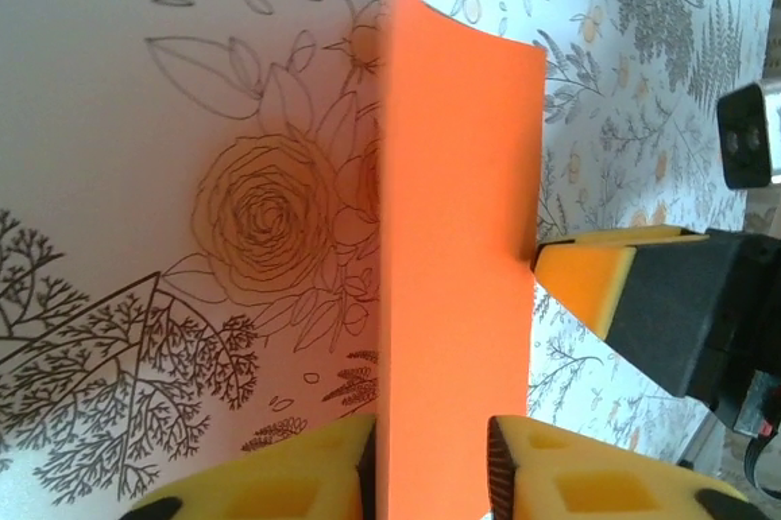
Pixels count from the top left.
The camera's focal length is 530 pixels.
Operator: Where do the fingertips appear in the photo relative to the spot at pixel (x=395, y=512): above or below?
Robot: Above.
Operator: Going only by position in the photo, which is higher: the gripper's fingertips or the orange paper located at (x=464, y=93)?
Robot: The orange paper located at (x=464, y=93).
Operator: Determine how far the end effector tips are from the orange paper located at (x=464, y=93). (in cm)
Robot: Roughly 11.4 cm.
